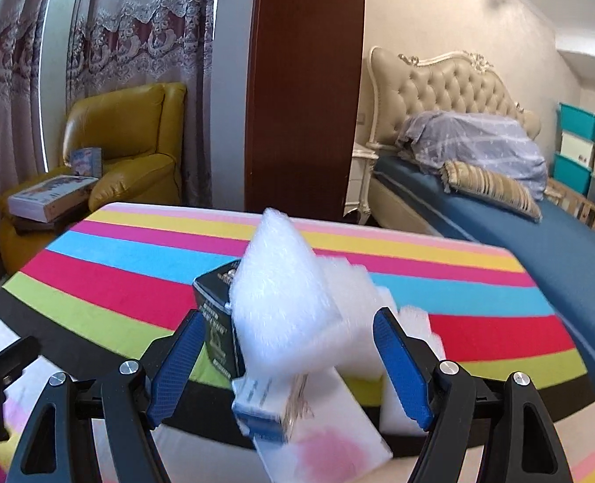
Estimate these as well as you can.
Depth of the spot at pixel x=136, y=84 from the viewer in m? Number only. 1.30
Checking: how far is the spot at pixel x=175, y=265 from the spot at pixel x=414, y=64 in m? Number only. 2.02
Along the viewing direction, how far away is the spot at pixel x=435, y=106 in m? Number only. 1.62
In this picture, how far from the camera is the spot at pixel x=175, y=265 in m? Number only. 0.31
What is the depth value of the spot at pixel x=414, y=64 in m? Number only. 1.51
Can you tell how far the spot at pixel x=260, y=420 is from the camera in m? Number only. 0.11
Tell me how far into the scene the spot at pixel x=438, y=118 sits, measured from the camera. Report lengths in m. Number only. 1.32
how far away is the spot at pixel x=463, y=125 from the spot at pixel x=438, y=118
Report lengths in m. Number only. 0.18
